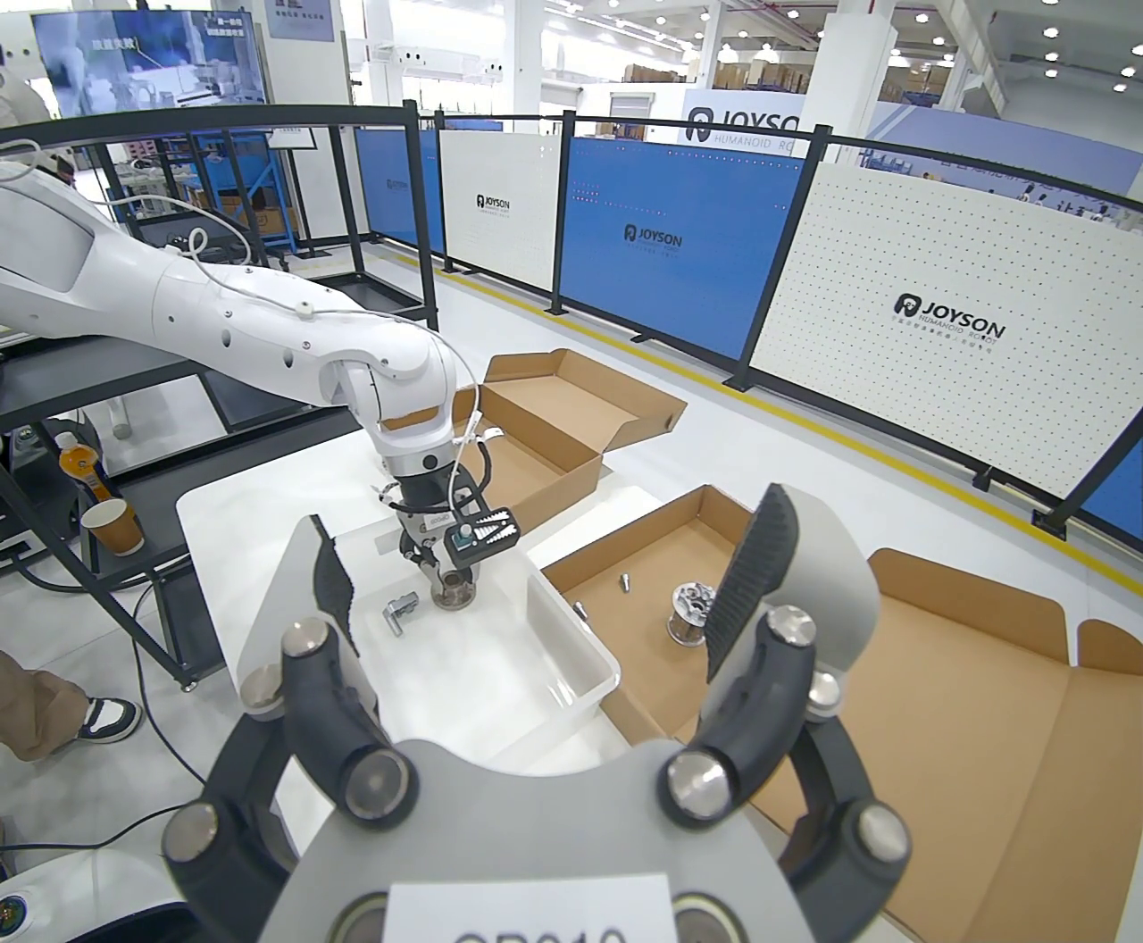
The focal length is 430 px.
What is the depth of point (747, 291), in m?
1.948
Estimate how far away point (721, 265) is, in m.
1.986
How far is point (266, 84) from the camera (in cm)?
237.1
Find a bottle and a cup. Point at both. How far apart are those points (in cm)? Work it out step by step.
Bottle: pixel (81, 466), depth ≈ 72.6 cm
Cup: pixel (112, 521), depth ≈ 71.8 cm
Difference in the image plane ≈ 12.4 cm
Depth difference = 72.6 - 71.8 = 0.8 cm
Distance = √(difference in the image plane² + depth difference²) = √(12.4² + 0.8²) = 12.4 cm
